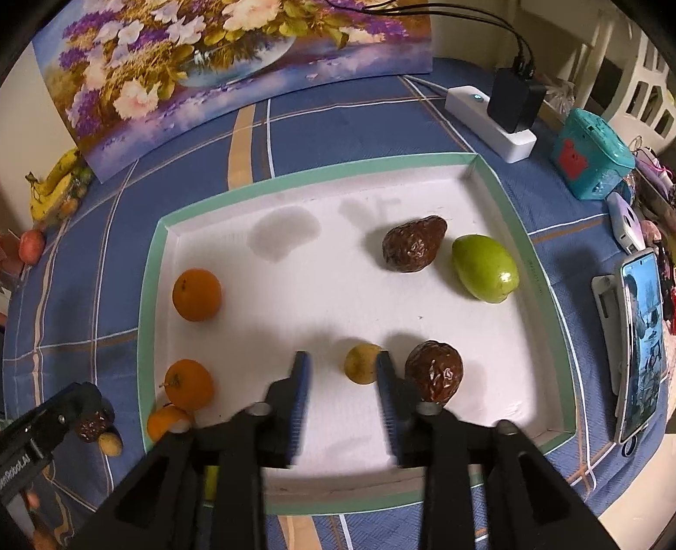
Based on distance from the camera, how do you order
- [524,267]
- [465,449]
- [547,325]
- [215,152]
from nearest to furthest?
1. [465,449]
2. [547,325]
3. [524,267]
4. [215,152]

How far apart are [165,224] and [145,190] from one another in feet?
0.42

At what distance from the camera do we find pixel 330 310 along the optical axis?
0.18 metres

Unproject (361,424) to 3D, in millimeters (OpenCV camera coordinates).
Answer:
(14, 91, 145)

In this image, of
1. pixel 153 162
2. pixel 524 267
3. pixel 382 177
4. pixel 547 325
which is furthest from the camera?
pixel 153 162

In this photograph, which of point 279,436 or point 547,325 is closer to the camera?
point 279,436

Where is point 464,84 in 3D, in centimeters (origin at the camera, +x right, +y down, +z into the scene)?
(19.0, -29.4, 29.4)

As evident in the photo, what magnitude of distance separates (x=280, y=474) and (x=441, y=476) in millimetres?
137

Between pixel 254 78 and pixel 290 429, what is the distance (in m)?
0.39

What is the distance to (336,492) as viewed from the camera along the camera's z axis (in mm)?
127

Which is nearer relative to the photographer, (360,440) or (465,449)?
(465,449)

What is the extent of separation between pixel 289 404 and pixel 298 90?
0.39 meters

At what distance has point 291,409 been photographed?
0.08 m

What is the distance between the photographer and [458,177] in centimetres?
20.9

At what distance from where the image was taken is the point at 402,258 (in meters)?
0.16

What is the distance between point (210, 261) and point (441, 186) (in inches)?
8.14

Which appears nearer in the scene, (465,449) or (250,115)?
(465,449)

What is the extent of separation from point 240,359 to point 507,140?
0.31m

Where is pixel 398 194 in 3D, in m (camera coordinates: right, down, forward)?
(0.050, -0.067, 0.210)

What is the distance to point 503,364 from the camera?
0.481 ft

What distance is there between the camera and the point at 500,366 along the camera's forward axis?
14.7 cm

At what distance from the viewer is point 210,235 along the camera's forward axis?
8.50 inches

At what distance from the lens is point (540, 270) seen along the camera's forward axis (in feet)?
0.47
